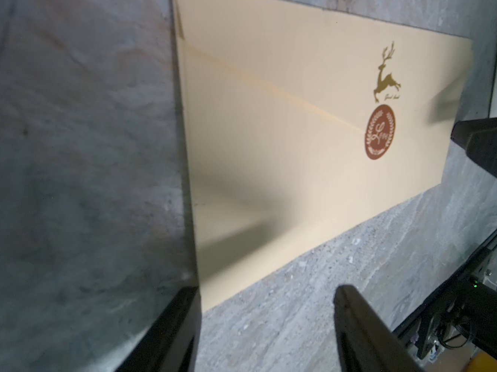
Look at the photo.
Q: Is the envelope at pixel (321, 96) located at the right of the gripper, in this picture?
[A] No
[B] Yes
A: [B] Yes
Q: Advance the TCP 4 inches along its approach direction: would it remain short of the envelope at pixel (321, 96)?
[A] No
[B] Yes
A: [A] No
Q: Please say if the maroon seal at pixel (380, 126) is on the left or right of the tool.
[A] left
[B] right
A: [B] right
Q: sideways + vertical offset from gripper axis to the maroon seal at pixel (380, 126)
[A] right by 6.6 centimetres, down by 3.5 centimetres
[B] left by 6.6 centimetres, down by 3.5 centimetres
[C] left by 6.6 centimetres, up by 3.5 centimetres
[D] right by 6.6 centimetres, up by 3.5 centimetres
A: [D] right by 6.6 centimetres, up by 3.5 centimetres
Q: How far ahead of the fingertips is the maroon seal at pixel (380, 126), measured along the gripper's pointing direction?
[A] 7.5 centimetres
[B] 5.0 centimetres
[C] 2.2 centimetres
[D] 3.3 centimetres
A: [A] 7.5 centimetres
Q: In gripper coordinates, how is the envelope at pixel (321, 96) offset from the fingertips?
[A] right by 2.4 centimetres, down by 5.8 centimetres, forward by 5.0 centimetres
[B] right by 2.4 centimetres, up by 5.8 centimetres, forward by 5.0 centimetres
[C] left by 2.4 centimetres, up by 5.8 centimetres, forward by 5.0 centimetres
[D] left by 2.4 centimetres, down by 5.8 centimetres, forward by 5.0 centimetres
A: [B] right by 2.4 centimetres, up by 5.8 centimetres, forward by 5.0 centimetres
